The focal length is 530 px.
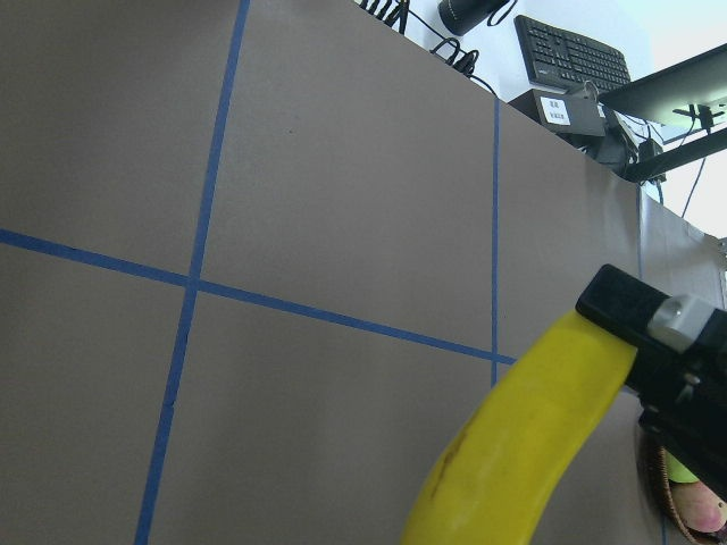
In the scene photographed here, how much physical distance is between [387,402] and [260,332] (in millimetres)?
162

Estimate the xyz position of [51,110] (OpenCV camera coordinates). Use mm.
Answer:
(-249, -131, 420)

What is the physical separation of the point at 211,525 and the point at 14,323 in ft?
0.71

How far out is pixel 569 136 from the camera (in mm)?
1001

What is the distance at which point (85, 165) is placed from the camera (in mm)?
427

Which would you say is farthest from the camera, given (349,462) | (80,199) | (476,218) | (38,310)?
(476,218)

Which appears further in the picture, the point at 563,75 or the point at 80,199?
the point at 563,75

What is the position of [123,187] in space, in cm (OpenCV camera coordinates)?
(-20.1, -7.3, 44.1)

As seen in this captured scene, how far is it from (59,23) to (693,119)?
1.11 meters

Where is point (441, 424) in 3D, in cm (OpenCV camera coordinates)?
(8.8, 16.9, 59.7)

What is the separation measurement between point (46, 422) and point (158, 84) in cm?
30.1

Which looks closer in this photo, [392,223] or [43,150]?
[43,150]

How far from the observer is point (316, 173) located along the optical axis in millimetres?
565

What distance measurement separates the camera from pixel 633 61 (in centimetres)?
141.4

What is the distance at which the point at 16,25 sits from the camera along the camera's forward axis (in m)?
0.42

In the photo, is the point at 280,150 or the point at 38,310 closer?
the point at 38,310

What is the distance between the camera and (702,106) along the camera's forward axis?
1003 millimetres

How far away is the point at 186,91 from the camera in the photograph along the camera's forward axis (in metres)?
0.49

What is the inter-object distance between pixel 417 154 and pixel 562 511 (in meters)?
0.50

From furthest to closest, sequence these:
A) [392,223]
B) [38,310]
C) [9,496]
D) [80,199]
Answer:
[392,223], [80,199], [38,310], [9,496]

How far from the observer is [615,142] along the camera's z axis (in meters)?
1.14

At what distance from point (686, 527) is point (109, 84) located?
985mm

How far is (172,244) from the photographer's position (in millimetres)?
456
